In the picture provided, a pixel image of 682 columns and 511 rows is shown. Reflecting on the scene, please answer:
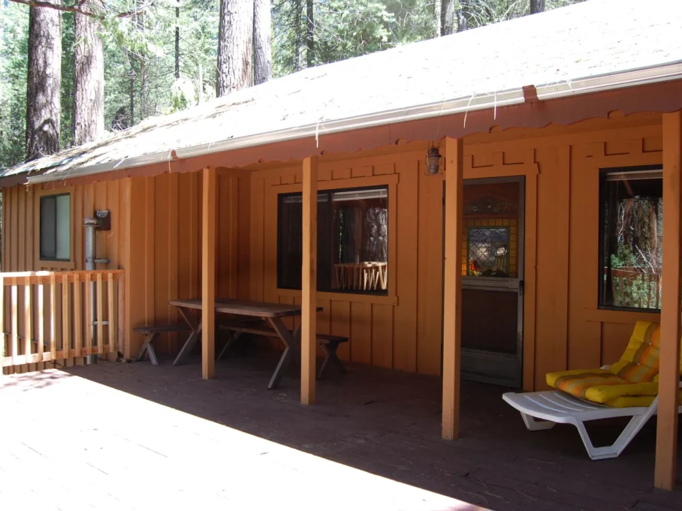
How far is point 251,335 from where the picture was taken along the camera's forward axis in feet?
25.1

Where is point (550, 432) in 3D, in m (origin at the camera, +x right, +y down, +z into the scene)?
(1.44, 1.22, 4.24)

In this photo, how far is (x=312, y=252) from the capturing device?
492 cm

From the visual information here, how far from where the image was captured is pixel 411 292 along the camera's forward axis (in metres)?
6.27

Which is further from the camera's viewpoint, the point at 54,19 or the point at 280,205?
the point at 54,19

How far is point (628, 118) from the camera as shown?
451 centimetres

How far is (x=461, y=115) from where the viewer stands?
11.5 feet

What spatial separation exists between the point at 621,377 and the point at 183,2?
61.6 ft

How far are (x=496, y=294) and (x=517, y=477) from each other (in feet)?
8.17

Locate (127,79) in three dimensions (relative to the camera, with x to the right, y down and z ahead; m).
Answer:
(-8.56, -7.04, 24.41)

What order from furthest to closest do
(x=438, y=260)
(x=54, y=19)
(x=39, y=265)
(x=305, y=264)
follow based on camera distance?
1. (x=54, y=19)
2. (x=39, y=265)
3. (x=438, y=260)
4. (x=305, y=264)

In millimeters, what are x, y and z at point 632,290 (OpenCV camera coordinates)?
(2328, 276, 4929)

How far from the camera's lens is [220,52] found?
12.6 m

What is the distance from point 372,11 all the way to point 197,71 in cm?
840

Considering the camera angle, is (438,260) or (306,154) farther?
(438,260)

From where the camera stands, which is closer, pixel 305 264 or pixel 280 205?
pixel 305 264

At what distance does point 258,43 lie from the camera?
46.5ft

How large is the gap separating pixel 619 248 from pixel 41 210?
24.9ft

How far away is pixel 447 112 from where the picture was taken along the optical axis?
3.52 m

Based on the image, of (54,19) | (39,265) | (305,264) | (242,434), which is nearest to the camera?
(242,434)

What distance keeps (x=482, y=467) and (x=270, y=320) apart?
8.53ft

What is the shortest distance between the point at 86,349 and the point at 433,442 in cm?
432

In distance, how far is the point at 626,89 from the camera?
9.65 ft
